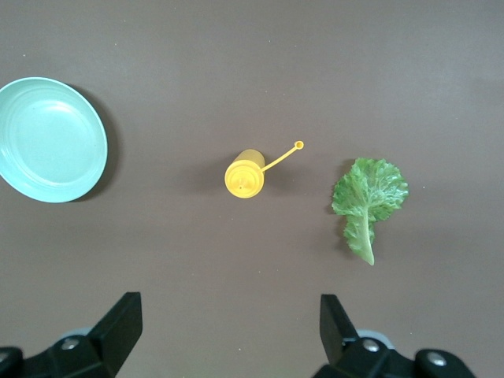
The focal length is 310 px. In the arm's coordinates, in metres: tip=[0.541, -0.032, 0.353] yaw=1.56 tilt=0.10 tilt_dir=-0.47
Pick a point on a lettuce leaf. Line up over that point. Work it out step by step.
Lettuce leaf: pixel (372, 190)
Spot straight below the gripper: (254, 183)
Error right in the image ≈ 0.189 m
Error up in the image ≈ -0.009 m
Image right, in the arm's axes = (cos(yaw), sin(yaw)) = (cos(1.56), sin(1.56)) = (0.011, 1.000)
Image up, in the arm's axes = (-sin(yaw), cos(yaw)) = (-1.000, 0.011)
Move = error right × image right + error up × image up = 0.189 × (0.011, 1.000) + (-0.009) × (-1.000, 0.011) = (0.011, 0.189) m
New position = tip + move = (0.541, -0.032) + (0.011, 0.189) = (0.552, 0.157) m
Length of the move = √(0.011² + 0.189²) = 0.189 m
Lined up before the move (within 0.02 m)? 0.189 ≥ 0.02, so no
